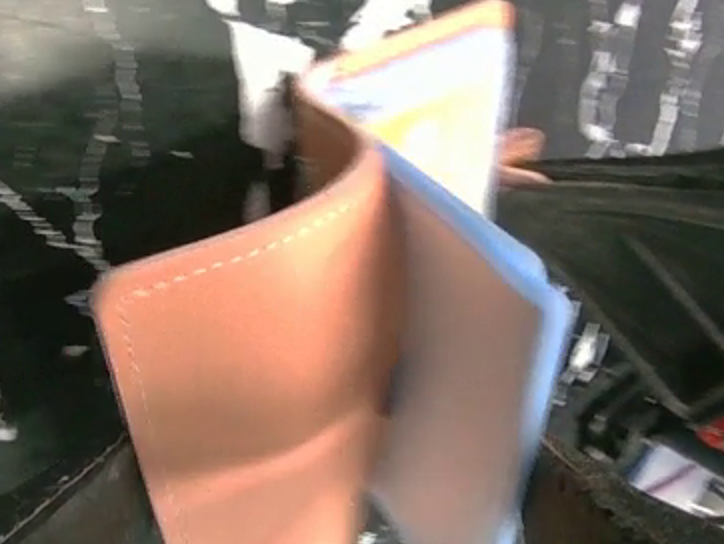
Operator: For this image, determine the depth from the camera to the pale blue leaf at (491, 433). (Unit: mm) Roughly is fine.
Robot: 133 millimeters.
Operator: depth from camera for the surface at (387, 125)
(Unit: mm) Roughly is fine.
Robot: 174 millimeters.
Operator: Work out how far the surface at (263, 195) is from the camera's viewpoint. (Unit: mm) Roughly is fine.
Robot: 171 millimeters.
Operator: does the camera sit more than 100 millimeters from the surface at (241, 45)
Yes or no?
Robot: Yes.
